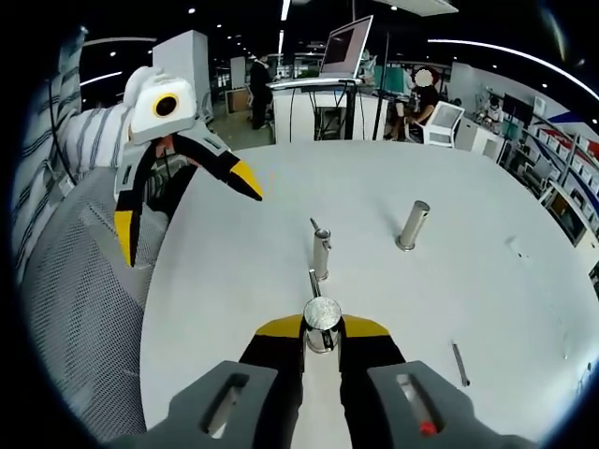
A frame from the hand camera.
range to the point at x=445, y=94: 357.2 cm.
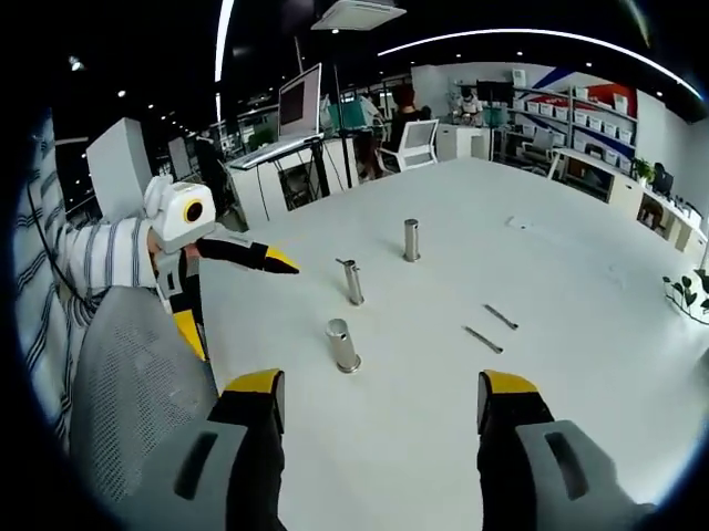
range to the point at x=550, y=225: 41.2 cm.
